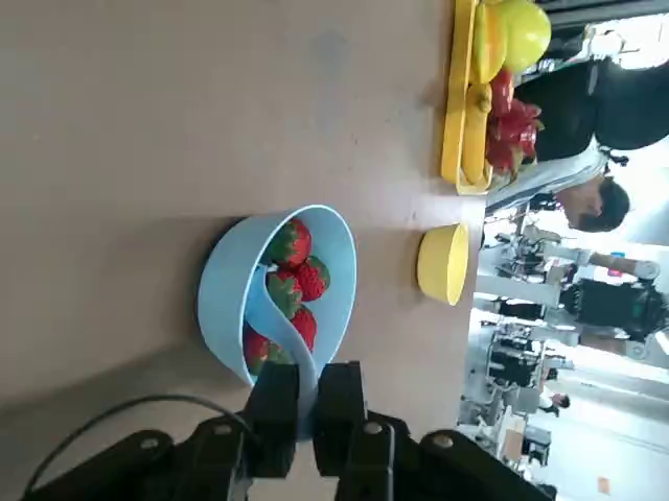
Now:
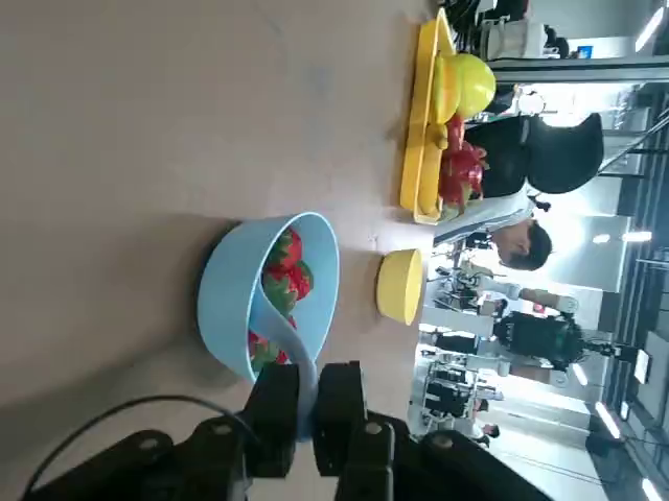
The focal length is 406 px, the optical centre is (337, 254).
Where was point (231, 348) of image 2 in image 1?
[230, 350]
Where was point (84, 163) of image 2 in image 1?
[48, 178]
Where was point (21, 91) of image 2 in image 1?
out of view
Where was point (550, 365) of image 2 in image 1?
[625, 336]
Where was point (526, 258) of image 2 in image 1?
[598, 219]
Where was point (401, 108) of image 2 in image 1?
[438, 70]
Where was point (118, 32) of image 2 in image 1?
[71, 31]
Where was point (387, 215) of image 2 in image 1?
[426, 189]
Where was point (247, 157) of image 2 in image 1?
[246, 147]
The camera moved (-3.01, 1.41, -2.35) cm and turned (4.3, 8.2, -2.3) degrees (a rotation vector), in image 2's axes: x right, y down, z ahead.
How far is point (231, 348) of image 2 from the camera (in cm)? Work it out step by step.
Same point in image 1: (230, 350)
Lens distortion: small
With the camera's turn undone = (230, 350) rotated by (-4.3, -8.2, 2.3) degrees = (157, 383)
Disparity in x = 157 - 231 = -74 px
Pixels from centre = 157 - 337 = -180 px
Depth = (focal length * move right - pixels from centre * move ahead) / disparity = (406 * (-3.01) - (-180) * (-2.35)) / (-74) = (-1222.06 - 423) / (-74) = -1645.06 / (-74) = 22.2 cm
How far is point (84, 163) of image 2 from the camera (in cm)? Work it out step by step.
Same point in image 1: (48, 178)
Lens distortion: small
With the camera's turn undone = (48, 178) rotated by (-4.3, -8.2, 2.3) degrees = (-42, 188)
Disparity in x = -42 - 84 = -126 px
Pixels from centre = -42 - 337 = -379 px
Depth = (focal length * move right - pixels from centre * move ahead) / disparity = (406 * (-3.01) - (-379) * (-2.35)) / (-126) = (-1222.06 - 890.65) / (-126) = -2112.71 / (-126) = 16.8 cm
